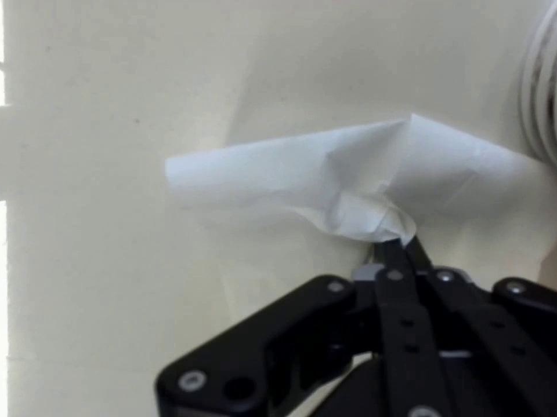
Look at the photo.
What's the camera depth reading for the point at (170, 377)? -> That's 87 millimeters.
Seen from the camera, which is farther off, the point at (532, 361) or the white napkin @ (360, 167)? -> That would be the white napkin @ (360, 167).
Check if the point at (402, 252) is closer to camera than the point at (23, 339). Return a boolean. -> true
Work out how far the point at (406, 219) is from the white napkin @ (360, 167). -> Just about 27 millimeters.
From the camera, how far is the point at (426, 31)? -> I'd estimate 137 millimeters.
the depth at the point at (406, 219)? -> Estimated at 157 millimeters.
